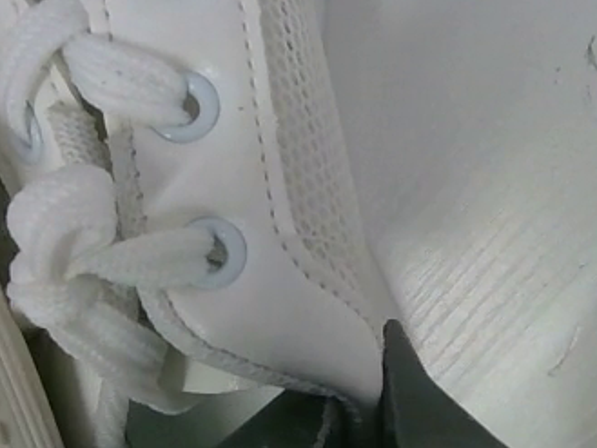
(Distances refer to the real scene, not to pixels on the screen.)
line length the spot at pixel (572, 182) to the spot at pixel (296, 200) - 3.6 inches.
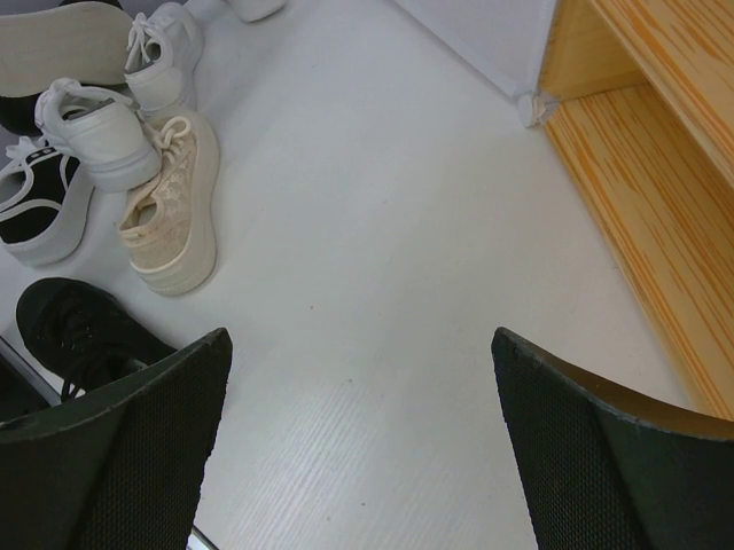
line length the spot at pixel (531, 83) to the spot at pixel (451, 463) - 14.7 inches.
